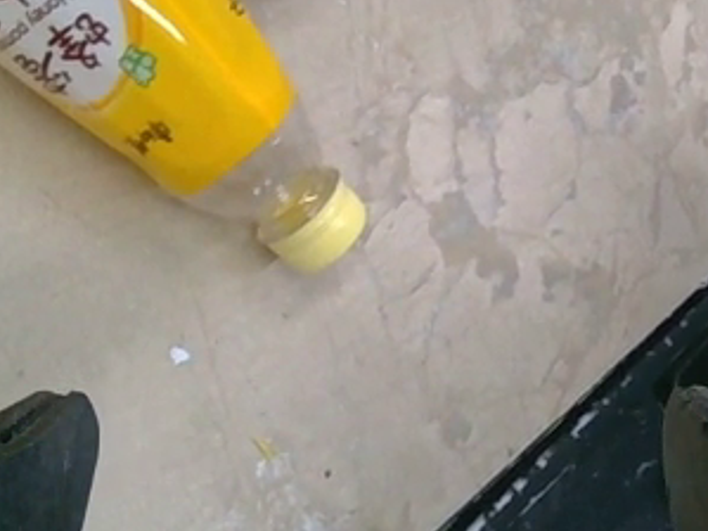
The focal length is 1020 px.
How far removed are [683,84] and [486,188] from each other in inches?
6.08

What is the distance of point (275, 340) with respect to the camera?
326 mm

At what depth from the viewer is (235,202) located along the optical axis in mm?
297

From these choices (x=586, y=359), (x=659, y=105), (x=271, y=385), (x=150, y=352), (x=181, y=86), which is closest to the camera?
(x=181, y=86)

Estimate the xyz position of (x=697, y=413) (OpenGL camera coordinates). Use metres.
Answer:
(0.045, -0.019, -0.129)

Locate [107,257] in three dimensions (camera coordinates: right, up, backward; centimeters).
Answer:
(-7.0, 0.3, -29.9)

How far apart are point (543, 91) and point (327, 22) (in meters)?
0.108

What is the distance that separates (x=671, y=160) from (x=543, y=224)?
9.8 cm

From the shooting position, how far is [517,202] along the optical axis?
401 mm

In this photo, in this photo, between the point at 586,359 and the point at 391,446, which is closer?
the point at 391,446

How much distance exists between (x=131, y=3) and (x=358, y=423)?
0.154 metres

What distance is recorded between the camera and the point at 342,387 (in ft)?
1.107

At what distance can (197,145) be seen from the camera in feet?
0.906

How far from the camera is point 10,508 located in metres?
0.121

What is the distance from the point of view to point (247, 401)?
31.6cm

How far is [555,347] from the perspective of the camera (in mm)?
399

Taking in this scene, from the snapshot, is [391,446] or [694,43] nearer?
[391,446]

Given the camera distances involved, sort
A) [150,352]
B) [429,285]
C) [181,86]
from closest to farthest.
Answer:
1. [181,86]
2. [150,352]
3. [429,285]

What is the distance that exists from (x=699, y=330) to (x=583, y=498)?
4.35 inches

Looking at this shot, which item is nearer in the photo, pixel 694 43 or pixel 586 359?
pixel 586 359

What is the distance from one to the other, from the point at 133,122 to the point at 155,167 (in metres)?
0.017

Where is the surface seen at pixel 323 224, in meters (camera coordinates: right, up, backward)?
(-0.008, 0.012, -0.302)

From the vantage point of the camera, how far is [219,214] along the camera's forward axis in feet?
1.060
